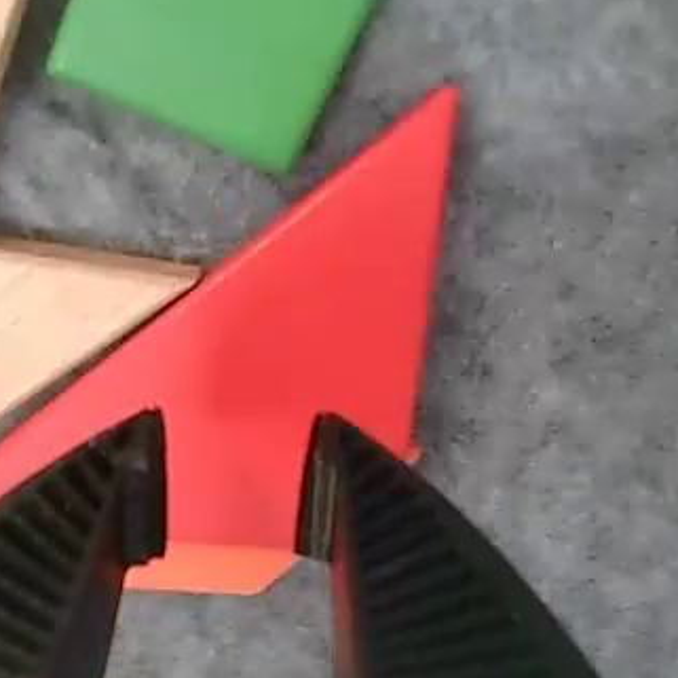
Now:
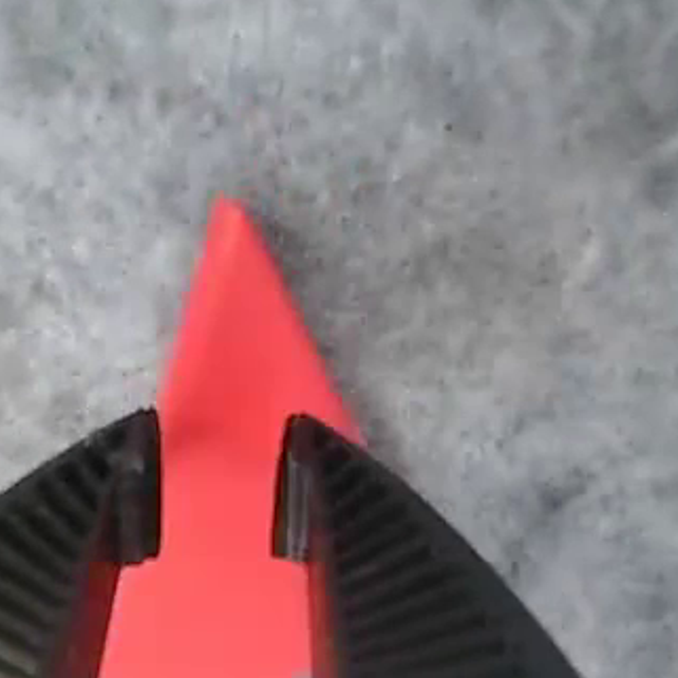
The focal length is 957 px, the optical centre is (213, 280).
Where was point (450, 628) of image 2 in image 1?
on the gripper
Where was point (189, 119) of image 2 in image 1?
out of view
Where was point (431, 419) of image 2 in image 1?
out of view
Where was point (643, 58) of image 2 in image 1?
out of view
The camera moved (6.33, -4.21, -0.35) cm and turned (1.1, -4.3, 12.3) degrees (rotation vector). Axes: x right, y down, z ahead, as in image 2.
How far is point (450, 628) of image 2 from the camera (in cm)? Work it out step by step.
Match in image 1: it moves with the camera, so can't triangulate
Depth by eye ~ 8.9 cm
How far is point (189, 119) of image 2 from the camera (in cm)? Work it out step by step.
Match in image 1: out of view, so can't triangulate
Depth by eye ~ 12.3 cm
